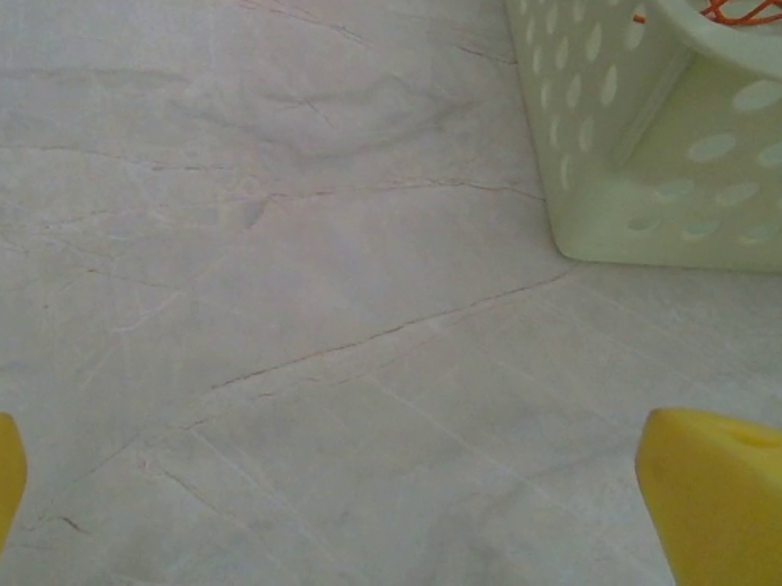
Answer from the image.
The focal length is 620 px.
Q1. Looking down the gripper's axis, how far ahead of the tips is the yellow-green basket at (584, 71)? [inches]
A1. 3.2 in forward.

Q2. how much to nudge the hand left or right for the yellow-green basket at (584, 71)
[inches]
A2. Estimate: 2.5 in to the right.

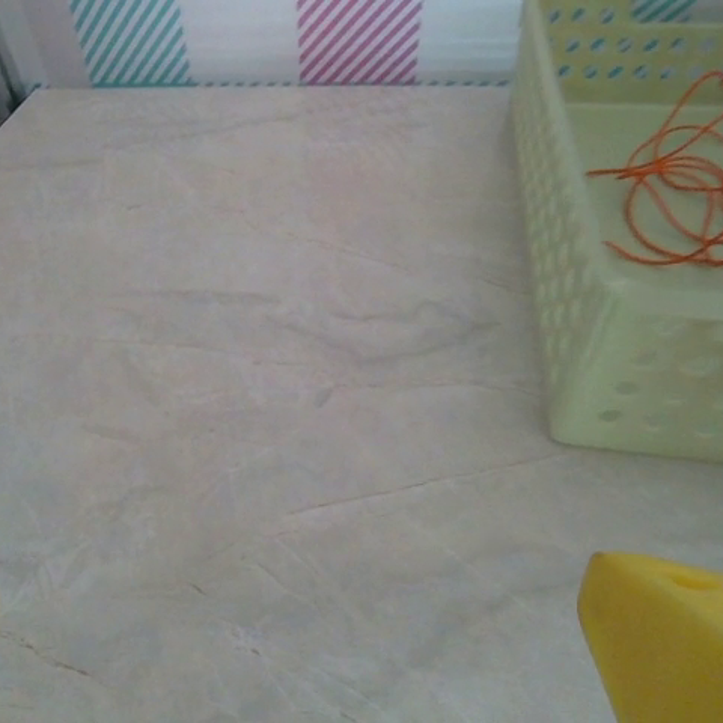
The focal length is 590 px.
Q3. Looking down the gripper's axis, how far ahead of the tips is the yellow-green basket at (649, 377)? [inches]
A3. 3.5 in forward.

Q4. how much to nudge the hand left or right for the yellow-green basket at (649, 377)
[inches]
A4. Estimate: 4.3 in to the right.

